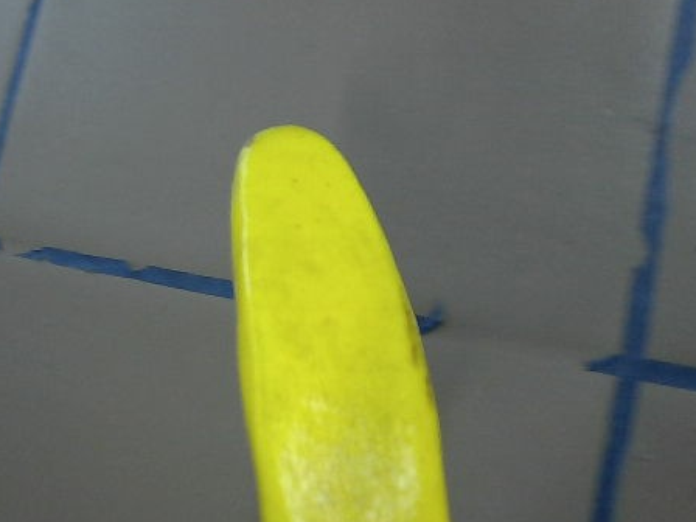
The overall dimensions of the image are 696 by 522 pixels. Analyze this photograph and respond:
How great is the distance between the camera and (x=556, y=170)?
0.35 m

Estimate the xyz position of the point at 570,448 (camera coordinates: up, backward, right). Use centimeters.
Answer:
(-8.3, -32.2, 9.8)

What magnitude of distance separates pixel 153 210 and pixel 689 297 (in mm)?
282

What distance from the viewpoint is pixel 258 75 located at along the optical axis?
0.42 metres

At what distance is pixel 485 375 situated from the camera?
0.34 meters

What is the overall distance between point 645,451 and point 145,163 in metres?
0.31

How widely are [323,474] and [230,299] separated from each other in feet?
0.88

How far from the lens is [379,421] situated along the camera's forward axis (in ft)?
0.43

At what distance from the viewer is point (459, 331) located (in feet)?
1.14

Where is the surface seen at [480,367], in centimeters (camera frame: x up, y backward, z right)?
(-5.0, -34.2, 6.2)

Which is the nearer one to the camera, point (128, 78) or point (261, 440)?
point (261, 440)

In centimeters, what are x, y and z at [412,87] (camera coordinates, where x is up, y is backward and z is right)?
(9.1, -38.7, 3.3)

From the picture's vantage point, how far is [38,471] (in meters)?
0.40

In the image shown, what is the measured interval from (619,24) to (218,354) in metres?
0.26

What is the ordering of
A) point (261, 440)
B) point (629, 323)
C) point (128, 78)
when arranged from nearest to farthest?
point (261, 440)
point (629, 323)
point (128, 78)

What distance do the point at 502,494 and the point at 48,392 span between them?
0.26m

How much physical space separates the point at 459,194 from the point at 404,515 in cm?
25.6

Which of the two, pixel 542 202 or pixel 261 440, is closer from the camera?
pixel 261 440

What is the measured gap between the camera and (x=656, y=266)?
0.33m

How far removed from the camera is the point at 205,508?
36.3cm

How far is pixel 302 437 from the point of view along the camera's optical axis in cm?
13.0

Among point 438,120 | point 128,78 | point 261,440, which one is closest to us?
point 261,440

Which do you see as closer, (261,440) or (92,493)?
(261,440)
